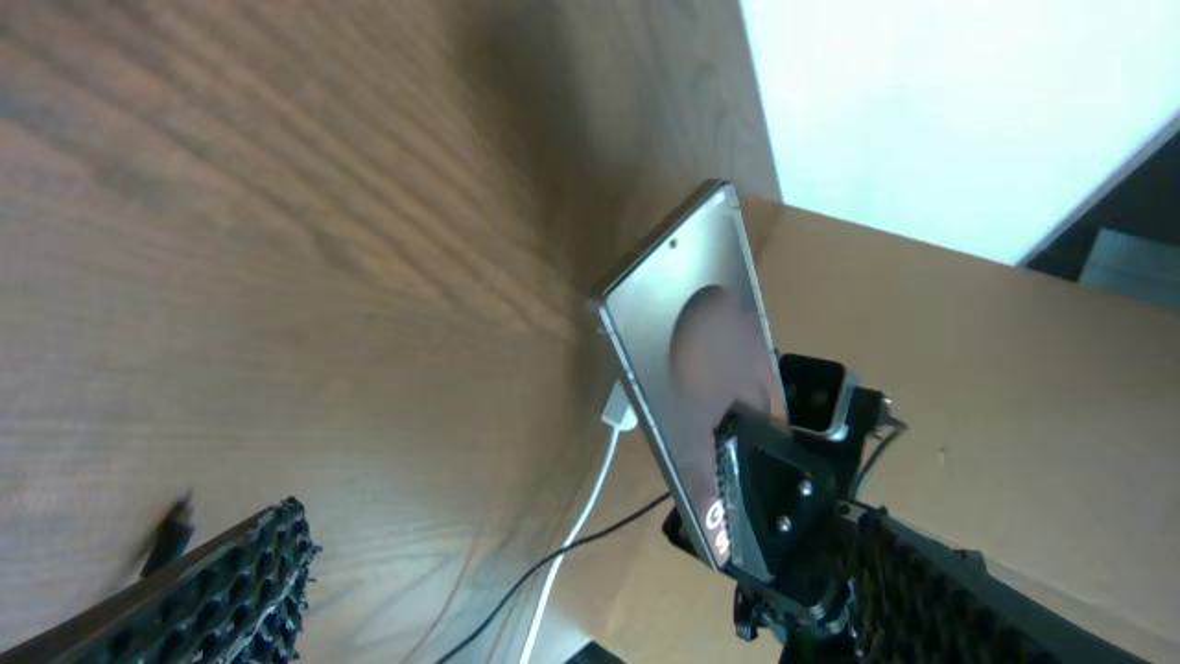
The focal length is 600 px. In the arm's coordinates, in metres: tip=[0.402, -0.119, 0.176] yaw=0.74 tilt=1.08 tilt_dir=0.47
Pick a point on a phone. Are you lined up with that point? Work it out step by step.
Phone: at (683, 314)
Spot straight below the gripper: (10, 240)
Error right in the image: about 0.119 m
Error up in the image: about -0.045 m
Image right, in the arm's axes = (cos(yaw), sin(yaw)) = (cos(0.74), sin(0.74)) = (0.738, 0.674)
Image up, in the arm's axes = (-sin(yaw), cos(yaw)) = (-0.674, 0.738)
Move = error right * image right + error up * image up = 0.119 * (0.738, 0.674) + (-0.045) * (-0.674, 0.738) = (0.118, 0.047) m
New position = tip + move = (0.402, -0.119) + (0.118, 0.047) = (0.520, -0.072) m
Length of the move = sqrt(0.118^2 + 0.047^2) = 0.127 m
Lined up (within 0.02 m)? 0.127 >= 0.02, so no
